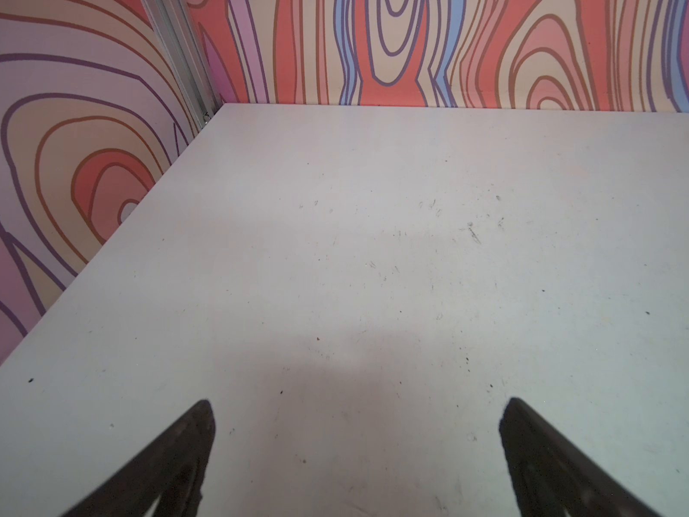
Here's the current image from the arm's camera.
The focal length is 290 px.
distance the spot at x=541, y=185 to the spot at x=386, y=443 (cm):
24.5
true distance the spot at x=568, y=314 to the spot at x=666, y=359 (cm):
5.1
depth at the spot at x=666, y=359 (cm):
16.0
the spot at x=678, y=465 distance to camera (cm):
13.2
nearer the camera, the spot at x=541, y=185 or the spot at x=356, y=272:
spot at x=356, y=272
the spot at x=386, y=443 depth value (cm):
14.8
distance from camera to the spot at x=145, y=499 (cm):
7.1
